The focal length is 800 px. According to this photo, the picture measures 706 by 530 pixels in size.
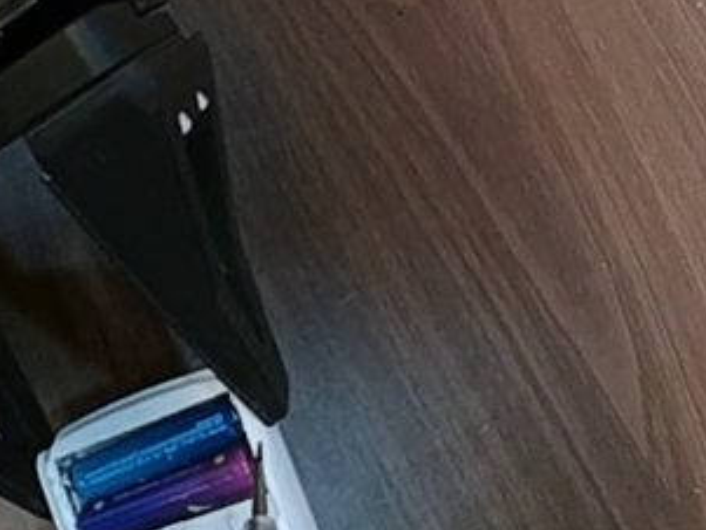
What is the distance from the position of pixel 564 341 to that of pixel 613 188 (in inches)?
2.52

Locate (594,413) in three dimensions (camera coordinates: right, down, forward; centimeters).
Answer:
(8.4, 5.0, 26.5)

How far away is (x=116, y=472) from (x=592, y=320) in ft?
0.584

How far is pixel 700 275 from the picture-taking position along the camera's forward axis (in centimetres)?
29.4

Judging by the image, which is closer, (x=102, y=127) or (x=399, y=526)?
(x=102, y=127)

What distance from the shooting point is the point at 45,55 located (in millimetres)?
102

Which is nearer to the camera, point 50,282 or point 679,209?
point 50,282

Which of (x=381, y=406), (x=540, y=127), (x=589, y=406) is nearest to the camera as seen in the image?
(x=381, y=406)

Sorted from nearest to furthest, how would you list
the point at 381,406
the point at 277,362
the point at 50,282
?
the point at 277,362, the point at 50,282, the point at 381,406

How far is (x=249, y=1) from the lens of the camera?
0.262m

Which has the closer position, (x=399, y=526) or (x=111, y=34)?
(x=111, y=34)

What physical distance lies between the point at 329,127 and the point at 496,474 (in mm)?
125

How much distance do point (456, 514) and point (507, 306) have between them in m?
0.071

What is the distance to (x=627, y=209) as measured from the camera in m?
0.289

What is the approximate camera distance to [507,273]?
26.7 cm

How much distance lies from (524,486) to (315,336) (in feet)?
0.280

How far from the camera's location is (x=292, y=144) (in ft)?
0.833

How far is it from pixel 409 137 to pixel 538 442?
110 mm

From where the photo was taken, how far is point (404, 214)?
26.0cm

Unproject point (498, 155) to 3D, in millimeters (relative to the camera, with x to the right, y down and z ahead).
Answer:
(51, -38, 277)

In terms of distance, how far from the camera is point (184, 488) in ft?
0.514

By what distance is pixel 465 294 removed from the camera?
0.260 metres

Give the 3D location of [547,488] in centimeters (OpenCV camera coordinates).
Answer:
(6.6, 7.3, 25.3)
